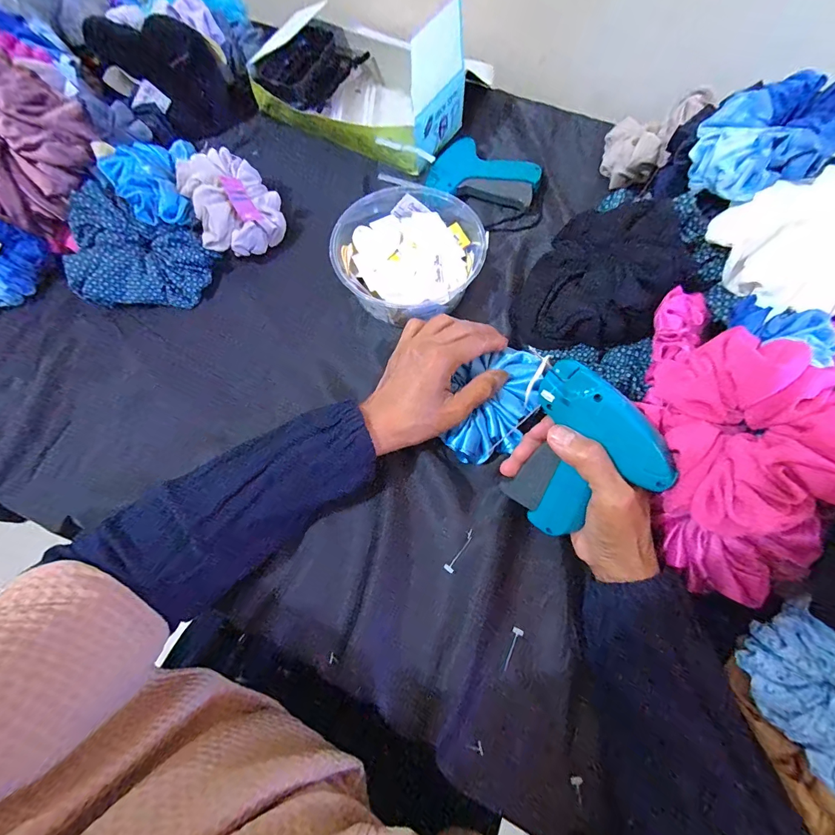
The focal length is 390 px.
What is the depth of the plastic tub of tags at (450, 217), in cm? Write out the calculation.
Opposite edges: (328, 254), (487, 254)
Actual span ~ 16.0 cm
Span in pixels = 487 - 328 = 159 px
Depth = focal length * actual span / span in pixels = 390 * 16.0 / 159 = 39.2 cm
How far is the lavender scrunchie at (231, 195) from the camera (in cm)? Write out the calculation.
Opposite edges: (209, 148), (258, 255)
Actual span ~ 12.7 cm
Span in pixels = sqrt((258 - 209)**2 + (255 - 148)**2) = 118 px
Depth = focal length * actual span / span in pixels = 390 * 12.7 / 118 = 42.0 cm
